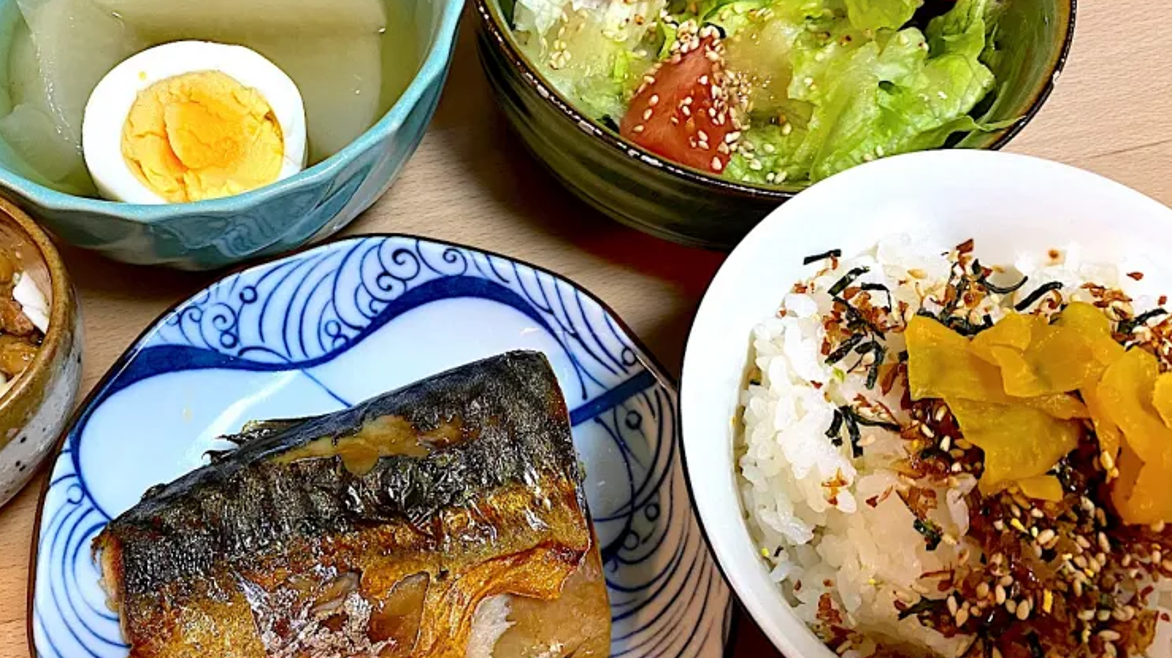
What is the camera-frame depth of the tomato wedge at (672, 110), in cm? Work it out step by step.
Edge pixels: (707, 26), (707, 173)
True size across the view: about 3.8 cm
Size in the image = 173 - 26 = 147 px
Focal length: about 1190 px
Depth = focal length * true size / size in the image = 1190 * 3.8 / 147 = 30.8 cm
